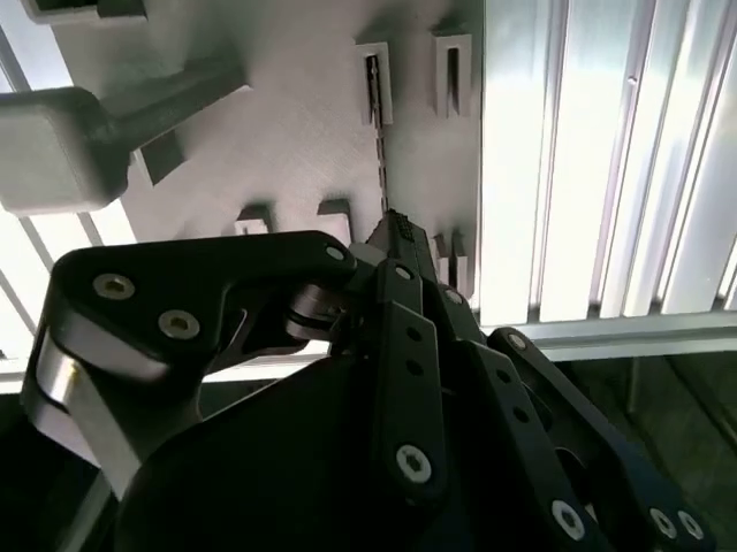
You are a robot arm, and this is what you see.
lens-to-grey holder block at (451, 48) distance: 20.0cm.
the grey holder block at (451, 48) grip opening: 1.6cm.
